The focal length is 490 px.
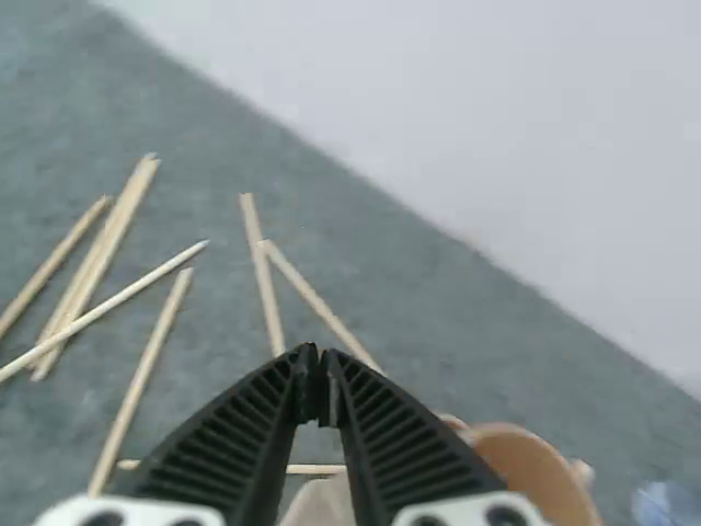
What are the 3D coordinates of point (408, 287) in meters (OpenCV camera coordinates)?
(0.043, 0.022, 0.452)

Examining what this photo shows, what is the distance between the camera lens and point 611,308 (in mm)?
528

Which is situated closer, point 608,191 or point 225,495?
point 225,495

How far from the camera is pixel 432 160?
1.571 feet

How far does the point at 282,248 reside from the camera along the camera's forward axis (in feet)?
1.356

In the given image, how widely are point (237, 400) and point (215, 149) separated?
376 mm

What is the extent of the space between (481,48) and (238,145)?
0.226 meters

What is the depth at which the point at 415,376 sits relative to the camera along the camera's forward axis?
405 mm

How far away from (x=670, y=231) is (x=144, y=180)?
1.498 feet

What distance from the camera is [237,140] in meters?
0.456

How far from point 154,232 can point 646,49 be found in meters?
0.385

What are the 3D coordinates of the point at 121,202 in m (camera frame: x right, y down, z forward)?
(-0.180, -0.046, 0.373)

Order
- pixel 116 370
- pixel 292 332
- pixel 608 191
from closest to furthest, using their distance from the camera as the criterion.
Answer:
pixel 116 370 → pixel 292 332 → pixel 608 191

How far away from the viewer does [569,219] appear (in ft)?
1.558

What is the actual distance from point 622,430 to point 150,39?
58.7 cm

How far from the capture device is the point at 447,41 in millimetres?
399

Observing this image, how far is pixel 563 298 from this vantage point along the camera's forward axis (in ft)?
1.764

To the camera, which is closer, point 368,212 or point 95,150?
point 95,150

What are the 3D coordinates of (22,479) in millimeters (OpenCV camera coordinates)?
(-182, 116, 263)

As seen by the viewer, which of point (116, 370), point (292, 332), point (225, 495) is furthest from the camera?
point (292, 332)

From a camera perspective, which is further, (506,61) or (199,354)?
(506,61)

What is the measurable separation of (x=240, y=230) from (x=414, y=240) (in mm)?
173

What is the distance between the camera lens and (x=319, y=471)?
33.2cm
